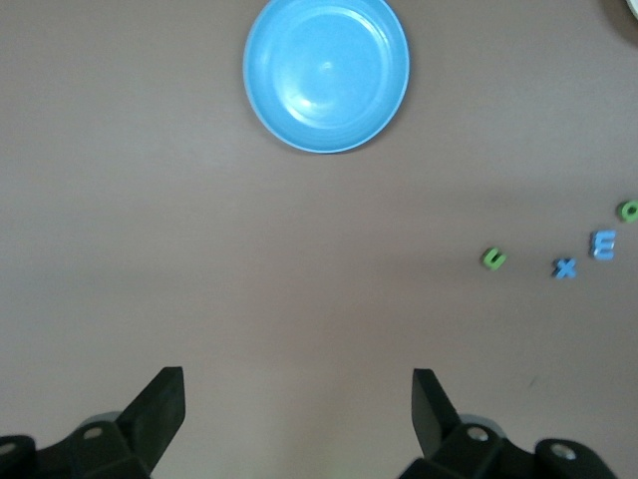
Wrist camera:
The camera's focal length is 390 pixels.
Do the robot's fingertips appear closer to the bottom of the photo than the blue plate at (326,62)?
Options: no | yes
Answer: yes
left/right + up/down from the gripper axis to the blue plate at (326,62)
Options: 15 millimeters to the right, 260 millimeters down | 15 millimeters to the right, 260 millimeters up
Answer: 15 millimeters to the right, 260 millimeters up
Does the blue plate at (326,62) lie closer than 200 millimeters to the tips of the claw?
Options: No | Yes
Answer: No
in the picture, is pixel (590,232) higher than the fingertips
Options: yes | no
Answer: yes
